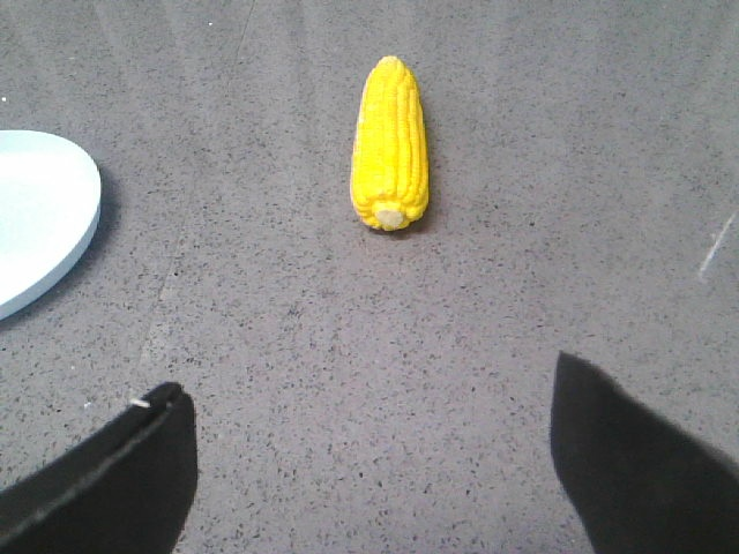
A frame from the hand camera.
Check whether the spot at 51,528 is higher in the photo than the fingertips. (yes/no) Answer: No.
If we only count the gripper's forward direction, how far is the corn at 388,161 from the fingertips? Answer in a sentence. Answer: The axial distance from the jaws to the corn at 388,161 is 26.4 centimeters.
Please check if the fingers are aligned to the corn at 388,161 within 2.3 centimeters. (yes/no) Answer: yes
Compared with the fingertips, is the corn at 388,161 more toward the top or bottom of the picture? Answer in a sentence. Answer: The corn at 388,161 is closer to the top edge than the fingertips.
